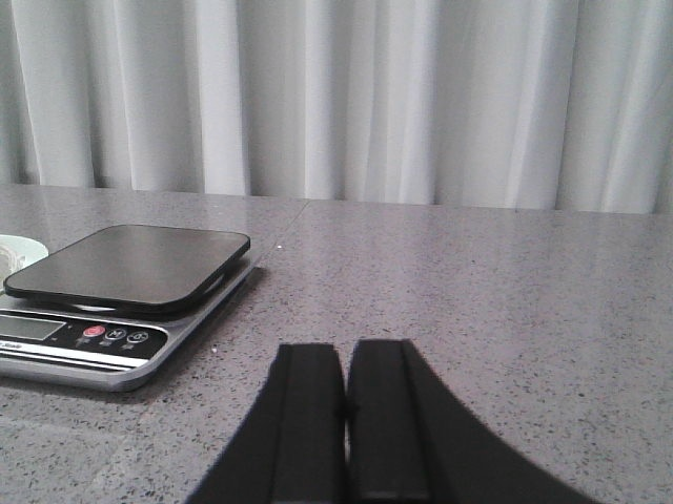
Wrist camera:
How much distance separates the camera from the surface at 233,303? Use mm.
About 410 mm.

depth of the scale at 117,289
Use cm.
About 34.9 cm.

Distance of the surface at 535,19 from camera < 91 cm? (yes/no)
Yes.

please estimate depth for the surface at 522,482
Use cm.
About 6.2 cm.

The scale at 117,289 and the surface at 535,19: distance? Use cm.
About 55.9 cm.

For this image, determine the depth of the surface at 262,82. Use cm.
About 71.5 cm.

